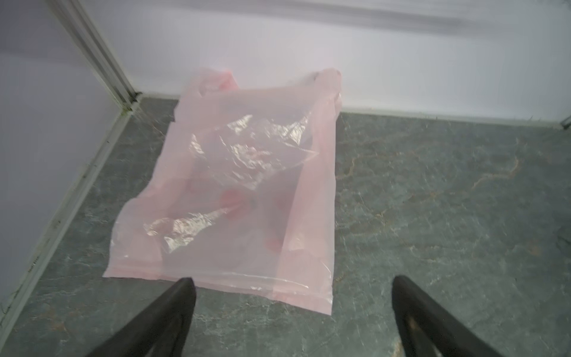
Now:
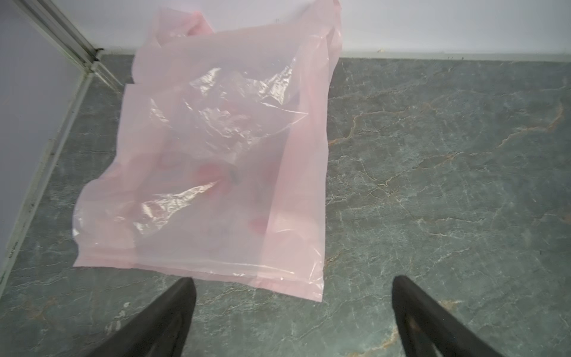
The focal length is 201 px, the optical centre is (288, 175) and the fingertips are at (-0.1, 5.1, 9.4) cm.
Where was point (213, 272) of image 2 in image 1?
[233, 286]
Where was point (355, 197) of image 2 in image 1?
[356, 225]
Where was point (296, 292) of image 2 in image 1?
[308, 305]
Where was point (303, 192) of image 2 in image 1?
[314, 216]
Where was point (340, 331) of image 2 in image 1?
[346, 347]
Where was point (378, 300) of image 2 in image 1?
[380, 318]
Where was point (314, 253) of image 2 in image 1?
[324, 269]
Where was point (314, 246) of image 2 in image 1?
[324, 263]
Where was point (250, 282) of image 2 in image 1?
[267, 295]
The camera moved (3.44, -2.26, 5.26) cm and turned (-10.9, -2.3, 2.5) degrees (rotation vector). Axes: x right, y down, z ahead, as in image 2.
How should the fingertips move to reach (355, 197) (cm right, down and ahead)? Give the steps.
Match in image 1: (356, 225)
Lens distortion: small, but non-square pixels can throw off triangulation
Depth ≈ 30.8 cm
Right of the camera ≈ 10.2 cm
Down from the camera ≈ 3.2 cm
From the fingertips = (right, down, depth) - fingertips = (10.2, 3.2, 30.8) - (-0.1, 5.1, 9.4) = (10.3, -1.9, 21.4) cm
If I closed now, would that point be between the fingertips? no
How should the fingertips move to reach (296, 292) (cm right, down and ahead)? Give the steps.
Match in image 1: (308, 305)
Lens distortion: small
Without the rotation = (308, 305) rotated by (10.9, 2.3, -2.5) degrees = (318, 256)
Disparity in y = 256 - 292 = -36 px
Pixels from centre = 256 - 175 = 81 px
Depth = (focal length * move down - pixels from centre * move ahead) / disparity = (201 * (-2.26) - 81 * 5.26) / (-36) = (-454.26 - 426.06) / (-36) = -880.32 / (-36) = 24.5 cm
Right of the camera ≈ 1.0 cm
Down from the camera ≈ 13.4 cm
From the fingertips = (right, down, depth) - fingertips = (1.0, 13.4, 24.5) - (-0.1, 5.1, 9.4) = (1.1, 8.3, 15.1) cm
If I closed now, would that point be between the fingertips? no
